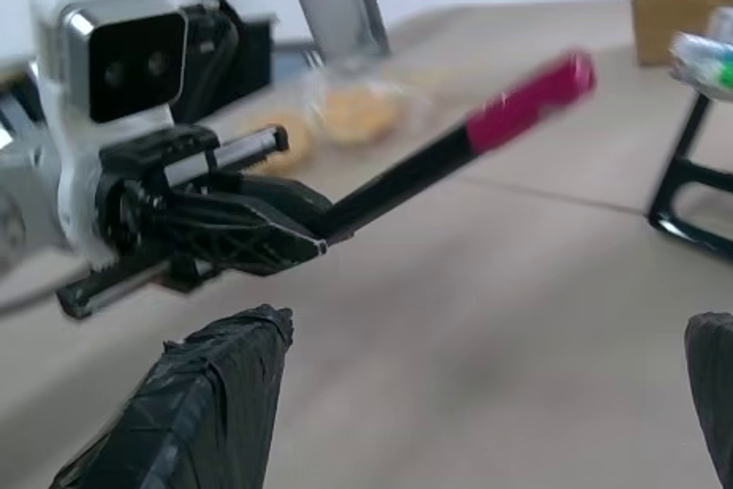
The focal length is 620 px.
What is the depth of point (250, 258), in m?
0.22
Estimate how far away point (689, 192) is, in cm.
29.9
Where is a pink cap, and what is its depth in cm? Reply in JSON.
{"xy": [562, 83], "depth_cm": 17.7}
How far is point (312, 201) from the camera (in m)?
0.22
